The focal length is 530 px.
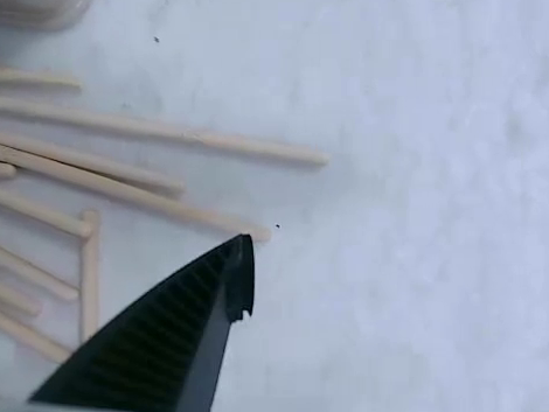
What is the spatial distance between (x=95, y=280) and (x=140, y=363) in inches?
4.47

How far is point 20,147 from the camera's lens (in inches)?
7.47

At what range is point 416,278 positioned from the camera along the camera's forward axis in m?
0.19

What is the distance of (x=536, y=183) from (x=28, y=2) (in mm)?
185

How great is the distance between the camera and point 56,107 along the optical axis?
189 millimetres

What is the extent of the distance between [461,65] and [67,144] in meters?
0.14

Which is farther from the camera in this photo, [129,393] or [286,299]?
[286,299]

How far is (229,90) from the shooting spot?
0.19 metres

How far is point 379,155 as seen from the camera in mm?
190

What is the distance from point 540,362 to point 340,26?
139mm

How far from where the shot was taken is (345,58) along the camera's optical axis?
0.618ft

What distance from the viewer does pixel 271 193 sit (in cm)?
19.1

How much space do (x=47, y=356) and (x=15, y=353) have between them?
1.2 cm

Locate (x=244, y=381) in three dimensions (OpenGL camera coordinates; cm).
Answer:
(-1.1, -6.3, -19.4)

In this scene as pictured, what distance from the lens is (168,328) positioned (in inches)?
3.80

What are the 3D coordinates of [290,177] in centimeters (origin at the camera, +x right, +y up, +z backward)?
(0.6, 1.0, -19.1)

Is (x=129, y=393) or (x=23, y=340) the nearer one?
(x=129, y=393)

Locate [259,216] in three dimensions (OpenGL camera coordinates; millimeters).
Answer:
(-5, -4, -191)

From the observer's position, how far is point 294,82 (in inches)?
7.45

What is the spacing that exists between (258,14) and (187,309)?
12.5 cm

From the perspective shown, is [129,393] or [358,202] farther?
[358,202]
